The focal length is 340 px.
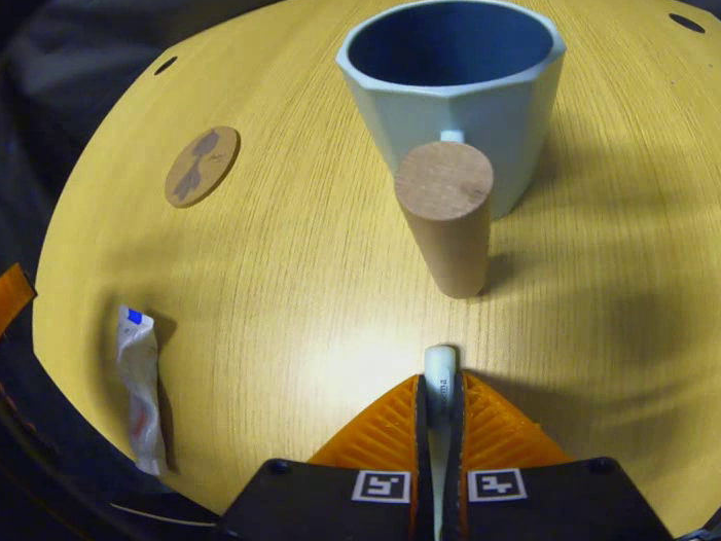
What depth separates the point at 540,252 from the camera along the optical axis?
5.66 inches

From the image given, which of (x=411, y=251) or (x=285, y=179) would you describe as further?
(x=285, y=179)

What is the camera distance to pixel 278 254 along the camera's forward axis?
0.642ft

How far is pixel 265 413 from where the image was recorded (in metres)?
0.171

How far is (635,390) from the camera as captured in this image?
0.352 ft

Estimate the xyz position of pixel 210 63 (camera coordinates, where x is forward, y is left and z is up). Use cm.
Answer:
(34.0, 23.6, 31.0)

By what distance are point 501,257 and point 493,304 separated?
0.027 m

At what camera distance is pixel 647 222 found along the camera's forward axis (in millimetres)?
125

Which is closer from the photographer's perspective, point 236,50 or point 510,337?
point 510,337

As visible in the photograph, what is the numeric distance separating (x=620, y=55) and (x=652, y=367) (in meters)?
0.280

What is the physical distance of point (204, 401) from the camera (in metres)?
0.188

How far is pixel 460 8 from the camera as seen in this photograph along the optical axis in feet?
0.309

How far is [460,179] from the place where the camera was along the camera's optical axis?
62 mm

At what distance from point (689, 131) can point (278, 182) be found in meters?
0.296

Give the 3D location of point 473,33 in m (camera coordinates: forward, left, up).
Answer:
(0.106, -0.043, 0.121)

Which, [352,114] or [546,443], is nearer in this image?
[546,443]

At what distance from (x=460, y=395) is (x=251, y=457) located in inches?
5.59
